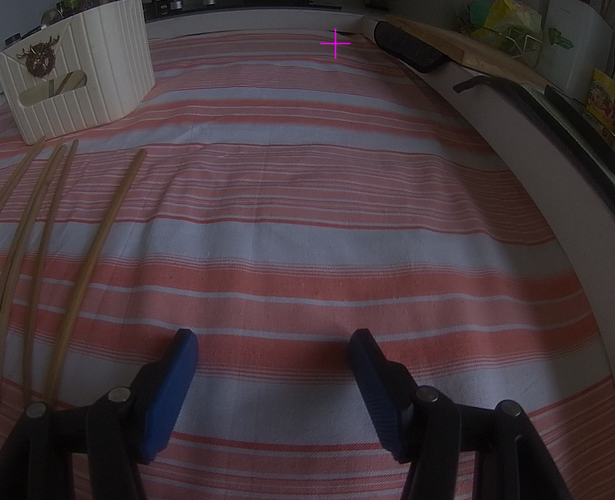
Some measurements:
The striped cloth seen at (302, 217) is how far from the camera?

6.5 in.

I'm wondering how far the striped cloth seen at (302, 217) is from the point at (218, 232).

1.8 in.

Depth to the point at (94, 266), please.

5.3 in.

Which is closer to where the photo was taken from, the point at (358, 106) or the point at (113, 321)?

The point at (113, 321).

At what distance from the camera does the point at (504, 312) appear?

5.3 in.

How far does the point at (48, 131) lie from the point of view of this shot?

8.7 in.

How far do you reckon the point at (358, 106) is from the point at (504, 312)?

8.9 in.

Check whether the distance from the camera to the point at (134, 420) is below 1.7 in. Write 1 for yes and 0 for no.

0

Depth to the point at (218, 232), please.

6.1 in.

